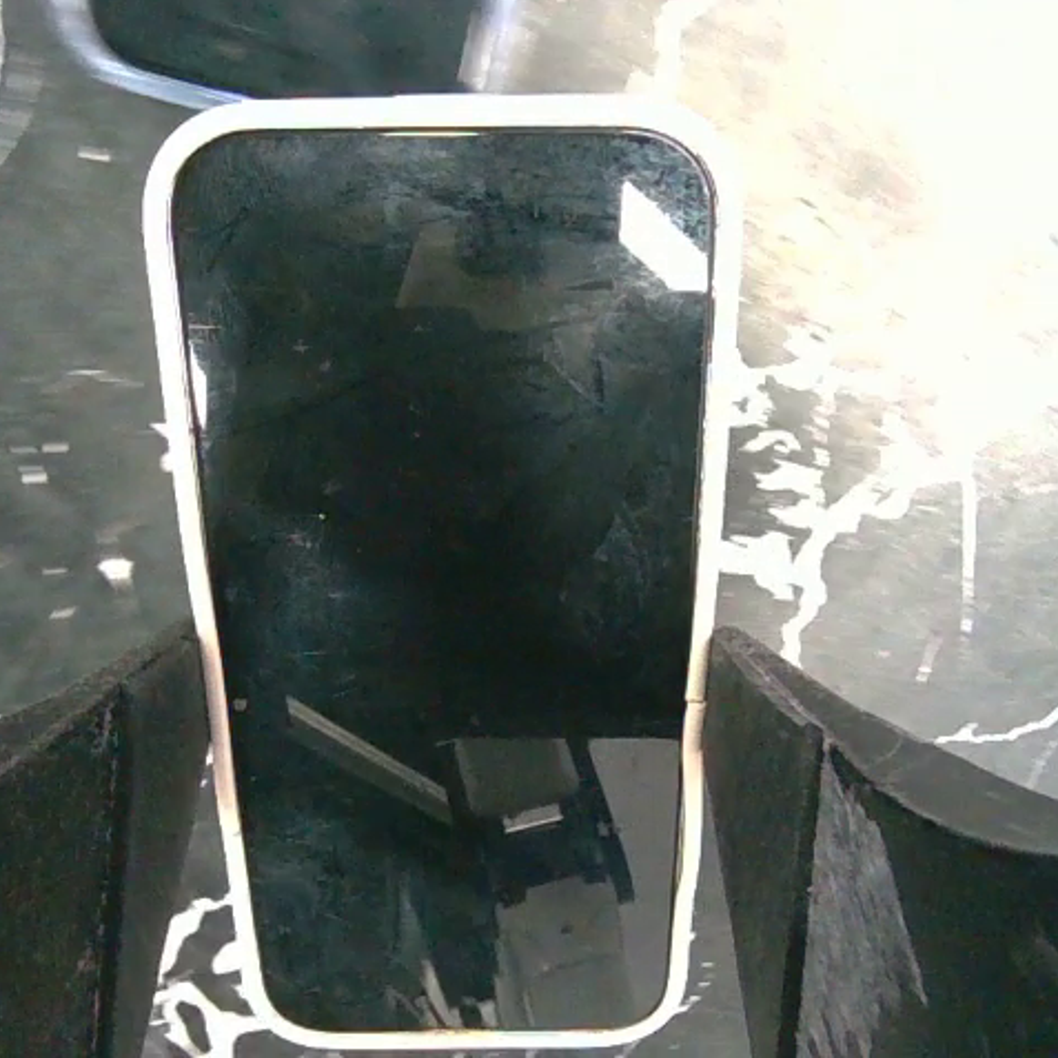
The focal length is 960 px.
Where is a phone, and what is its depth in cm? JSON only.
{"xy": [446, 265], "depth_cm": 12.1}
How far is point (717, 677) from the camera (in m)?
0.13
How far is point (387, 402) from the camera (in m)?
0.13
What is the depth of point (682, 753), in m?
0.14
